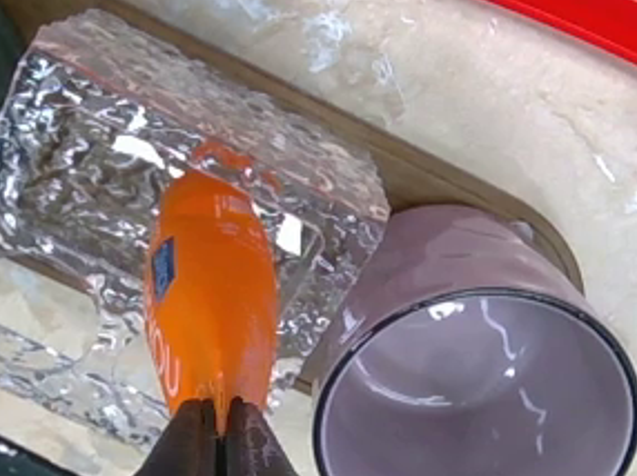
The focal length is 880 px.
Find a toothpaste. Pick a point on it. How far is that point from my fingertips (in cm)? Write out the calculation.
Where the fingertips would meet: pixel (223, 421), depth ≈ 14.9 cm
Toothpaste: pixel (214, 294), depth ≈ 15.6 cm
Ahead = object depth - fingertip depth = 15.6 - 14.9 = 0.7 cm
Right of the fingertips ≈ -0.2 cm
Down from the fingertips ≈ -2.2 cm
Straight-line distance = √(ahead² + right² + down²) = √(0.7² + (-0.2)² + (-2.2)²) = 2.3 cm
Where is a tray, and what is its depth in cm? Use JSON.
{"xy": [475, 187], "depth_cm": 30.4}
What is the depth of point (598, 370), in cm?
24.6
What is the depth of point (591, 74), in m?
0.31
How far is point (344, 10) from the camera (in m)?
0.31
